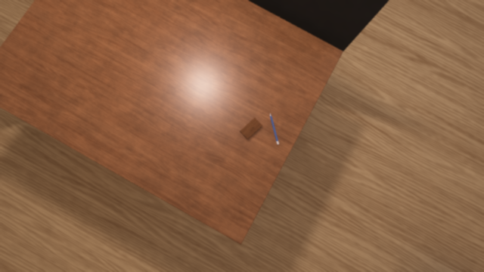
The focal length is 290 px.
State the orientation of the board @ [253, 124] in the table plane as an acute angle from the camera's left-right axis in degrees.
approx. 43 degrees

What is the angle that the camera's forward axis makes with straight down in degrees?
approx. 9 degrees

